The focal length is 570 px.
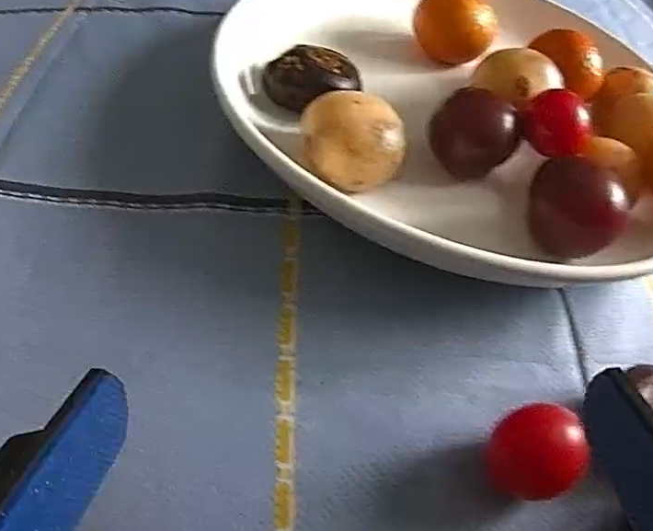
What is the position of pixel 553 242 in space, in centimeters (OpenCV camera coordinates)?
(8.4, -0.8, 19.7)

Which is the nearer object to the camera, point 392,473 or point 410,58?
point 392,473

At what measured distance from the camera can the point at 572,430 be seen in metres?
0.152

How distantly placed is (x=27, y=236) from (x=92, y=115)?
7.9 cm

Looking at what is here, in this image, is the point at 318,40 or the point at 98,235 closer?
the point at 98,235

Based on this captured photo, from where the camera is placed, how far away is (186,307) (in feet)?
0.642

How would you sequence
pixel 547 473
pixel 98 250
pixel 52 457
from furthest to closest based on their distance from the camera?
1. pixel 98 250
2. pixel 547 473
3. pixel 52 457

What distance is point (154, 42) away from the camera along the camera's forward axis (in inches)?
11.80

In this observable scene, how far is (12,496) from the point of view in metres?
0.070

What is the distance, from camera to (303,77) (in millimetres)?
239

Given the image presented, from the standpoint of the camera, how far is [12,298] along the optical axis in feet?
0.615

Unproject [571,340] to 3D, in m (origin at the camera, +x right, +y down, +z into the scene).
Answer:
(0.094, 0.030, 0.202)

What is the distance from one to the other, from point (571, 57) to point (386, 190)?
12.8 centimetres

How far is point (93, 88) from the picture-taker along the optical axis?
10.50 inches

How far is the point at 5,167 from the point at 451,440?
21.7cm

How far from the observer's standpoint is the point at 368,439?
0.173 meters

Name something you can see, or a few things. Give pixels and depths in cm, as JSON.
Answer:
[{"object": "tomato", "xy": [536, 451], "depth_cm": 14.8}, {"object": "dark wrinkled fruit", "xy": [312, 75], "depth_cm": 23.9}]

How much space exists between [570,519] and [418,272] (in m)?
0.108
